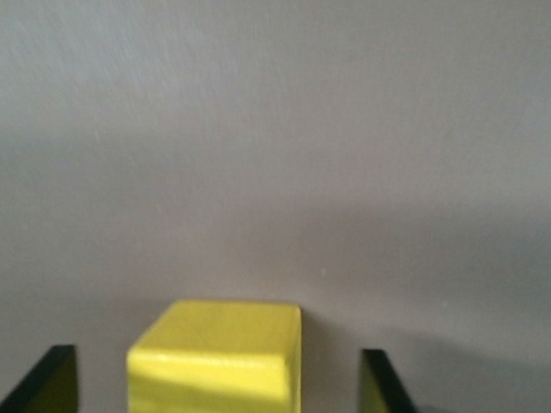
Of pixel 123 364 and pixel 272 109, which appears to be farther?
pixel 123 364

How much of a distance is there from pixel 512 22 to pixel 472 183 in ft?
0.186

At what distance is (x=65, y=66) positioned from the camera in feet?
0.616

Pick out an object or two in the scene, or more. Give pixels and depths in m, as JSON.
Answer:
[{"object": "yellow block", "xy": [214, 405], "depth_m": 0.144}]

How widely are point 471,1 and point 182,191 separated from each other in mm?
123

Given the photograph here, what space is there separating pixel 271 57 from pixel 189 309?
0.097 metres

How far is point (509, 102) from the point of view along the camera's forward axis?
0.571 ft

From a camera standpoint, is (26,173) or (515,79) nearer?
(515,79)

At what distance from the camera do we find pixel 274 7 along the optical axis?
0.581 ft

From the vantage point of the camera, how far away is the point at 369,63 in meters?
0.177

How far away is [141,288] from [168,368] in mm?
60

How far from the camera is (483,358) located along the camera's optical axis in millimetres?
188

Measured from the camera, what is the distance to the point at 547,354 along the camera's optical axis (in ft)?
0.607

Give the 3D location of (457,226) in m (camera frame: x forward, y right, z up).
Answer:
(0.182, 0.065, -0.007)

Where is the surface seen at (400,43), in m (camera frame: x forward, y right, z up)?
(0.175, 0.044, 0.058)

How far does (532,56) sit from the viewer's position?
6.73 inches

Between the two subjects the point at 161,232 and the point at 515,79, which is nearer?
the point at 515,79

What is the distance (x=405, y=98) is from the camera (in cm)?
17.7
